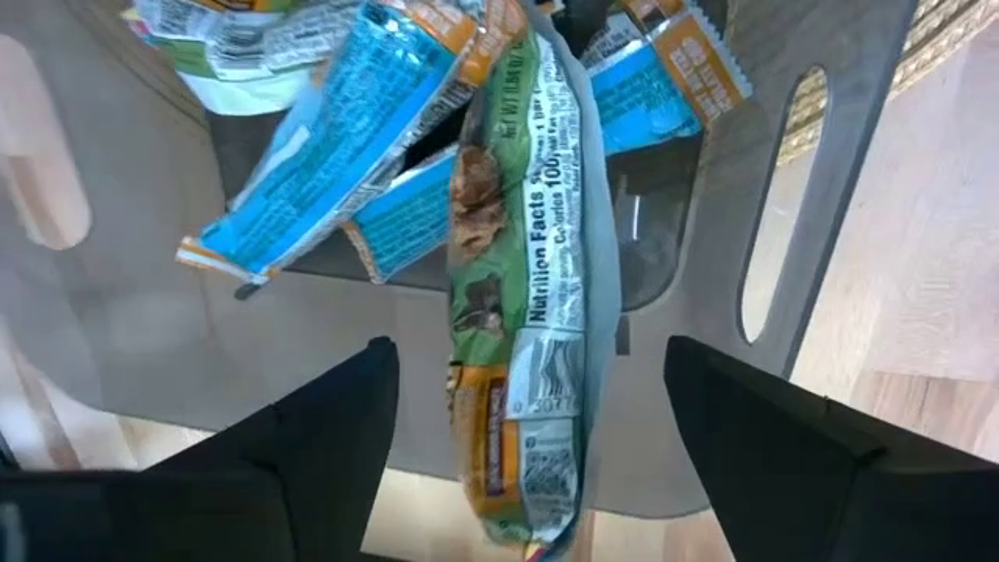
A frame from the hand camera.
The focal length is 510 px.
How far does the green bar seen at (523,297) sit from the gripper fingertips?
about 1.6cm
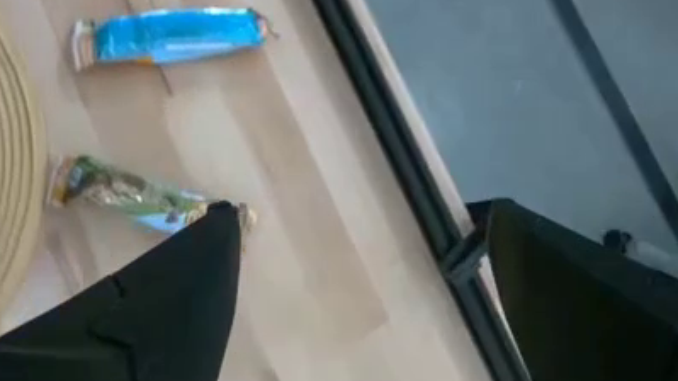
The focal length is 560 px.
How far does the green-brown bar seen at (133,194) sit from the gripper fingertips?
about 26.5cm
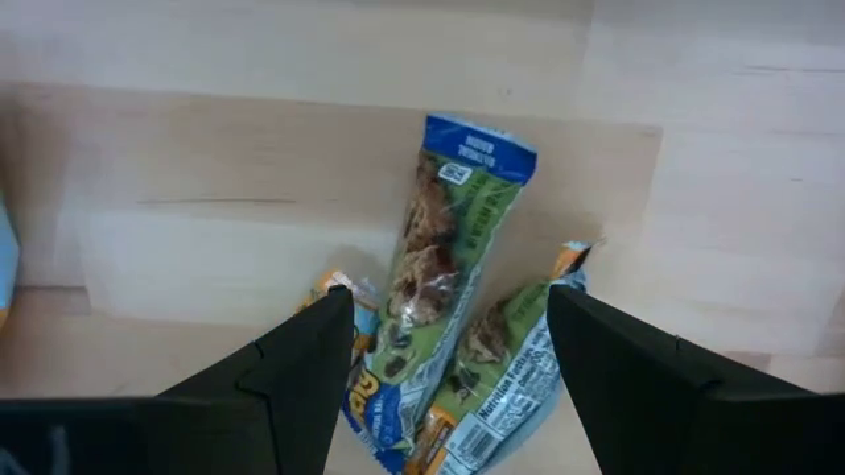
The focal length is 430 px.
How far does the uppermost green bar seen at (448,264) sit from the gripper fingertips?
about 2.8cm
